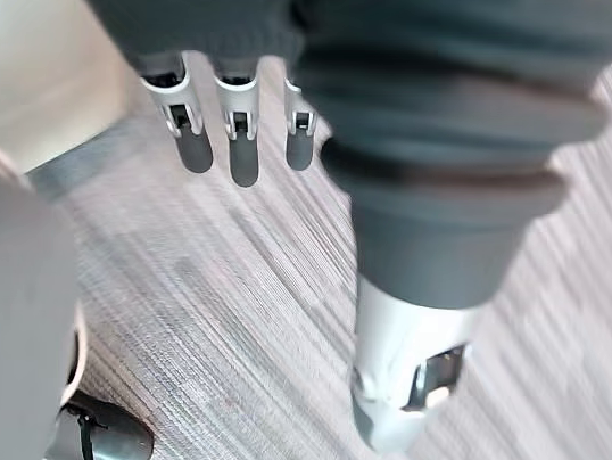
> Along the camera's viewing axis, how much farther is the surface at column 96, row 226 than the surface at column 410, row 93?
Depth difference is 43.7 cm.
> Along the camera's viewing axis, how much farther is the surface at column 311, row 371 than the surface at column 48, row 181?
Depth difference is 10.2 cm.
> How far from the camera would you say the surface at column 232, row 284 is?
Looks like 53.9 cm.
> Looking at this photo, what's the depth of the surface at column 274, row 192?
Approximately 58.1 cm.
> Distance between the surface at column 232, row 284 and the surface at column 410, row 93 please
Somewhere around 52.2 cm.
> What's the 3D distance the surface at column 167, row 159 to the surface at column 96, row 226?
I'd say 13.9 cm.
